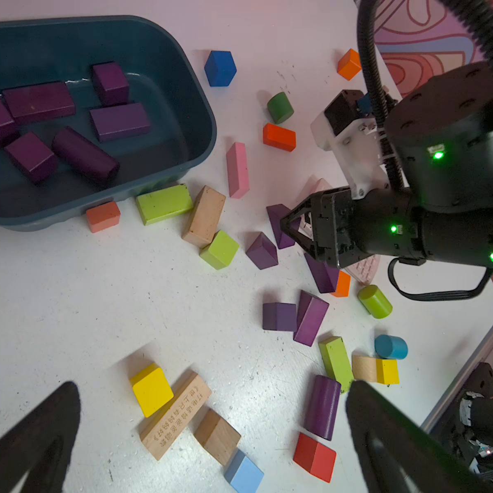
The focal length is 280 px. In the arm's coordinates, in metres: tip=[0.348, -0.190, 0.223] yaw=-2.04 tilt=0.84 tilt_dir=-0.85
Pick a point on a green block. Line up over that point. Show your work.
Green block: at (166, 202)
Where the gripper would land: (133, 355)
Gap right in the picture ≈ 0.021 m
Gap up in the picture ≈ 0.151 m
Picture right, in the arm's axes = (cos(yaw), sin(yaw)) = (cos(-2.04), sin(-2.04)) = (-0.452, -0.892)
Picture up, in the arm's axes = (-sin(yaw), cos(yaw)) = (0.892, -0.452)
Move = gap right · picture right + gap up · picture up = 0.021 · (-0.452, -0.892) + 0.151 · (0.892, -0.452) = (0.125, -0.087) m
Goal = tip + move = (0.348, -0.190) + (0.125, -0.087) = (0.473, -0.277) m
Distance to move = √(0.125² + (-0.087)²) = 0.152 m
Lined up to begin with (within 0.02 m)? 0.152 ≥ 0.02, so no
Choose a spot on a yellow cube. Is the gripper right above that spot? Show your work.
Yellow cube: at (150, 384)
Where the gripper would land: (133, 355)
Gap right in the picture ≈ 0.013 m
Gap up in the picture ≈ -0.021 m
Picture right, in the arm's axes = (cos(yaw), sin(yaw)) = (cos(-2.04), sin(-2.04)) = (-0.452, -0.892)
Picture up, in the arm's axes = (-sin(yaw), cos(yaw)) = (0.892, -0.452)
Move = gap right · picture right + gap up · picture up = 0.013 · (-0.452, -0.892) + (-0.021) · (0.892, -0.452) = (-0.025, -0.002) m
Goal = tip + move = (0.348, -0.190) + (-0.025, -0.002) = (0.323, -0.192) m
Distance to move = √((-0.025)² + (-0.002)²) = 0.025 m
Lined up (within 0.02 m)? 0.025 ≥ 0.02, so no
